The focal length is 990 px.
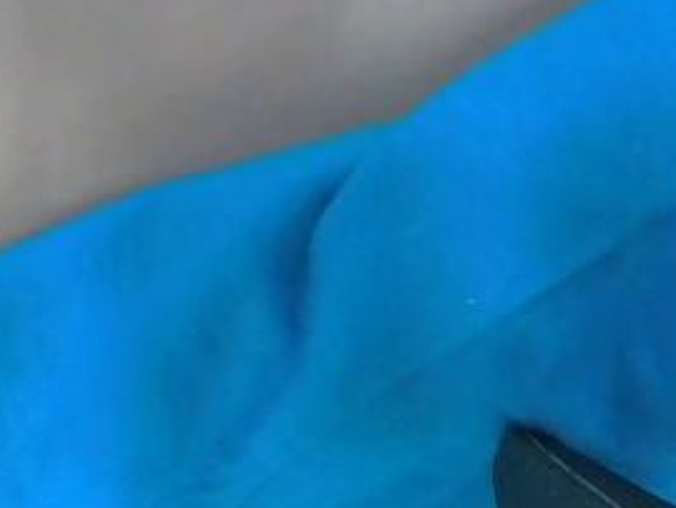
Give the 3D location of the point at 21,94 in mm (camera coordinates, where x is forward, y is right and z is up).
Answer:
(159, -52, 26)

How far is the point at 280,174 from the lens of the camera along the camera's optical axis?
0.147 metres

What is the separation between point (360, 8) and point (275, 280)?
0.042 metres

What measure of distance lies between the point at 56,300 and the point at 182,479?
35mm

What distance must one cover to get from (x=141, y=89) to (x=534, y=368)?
7.4 centimetres

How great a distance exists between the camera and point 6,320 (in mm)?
158

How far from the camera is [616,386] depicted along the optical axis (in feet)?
0.455

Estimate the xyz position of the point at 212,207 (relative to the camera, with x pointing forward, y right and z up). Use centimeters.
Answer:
(14.9, -1.9, 0.7)

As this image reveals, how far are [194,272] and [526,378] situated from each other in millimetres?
51

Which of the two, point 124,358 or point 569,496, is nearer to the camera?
point 569,496

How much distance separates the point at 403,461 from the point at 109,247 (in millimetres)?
56

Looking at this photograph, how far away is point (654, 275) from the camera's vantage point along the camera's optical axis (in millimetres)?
137

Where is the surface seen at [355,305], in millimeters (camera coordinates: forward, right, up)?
(142, 2, -8)

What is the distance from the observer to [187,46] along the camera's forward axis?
0.154m

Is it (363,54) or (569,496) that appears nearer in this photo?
(569,496)

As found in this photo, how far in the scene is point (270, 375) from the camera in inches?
5.83

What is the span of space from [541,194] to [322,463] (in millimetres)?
50

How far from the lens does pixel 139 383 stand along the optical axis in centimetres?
15.4

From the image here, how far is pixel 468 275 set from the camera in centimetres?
13.8

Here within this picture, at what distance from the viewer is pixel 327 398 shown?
145 millimetres
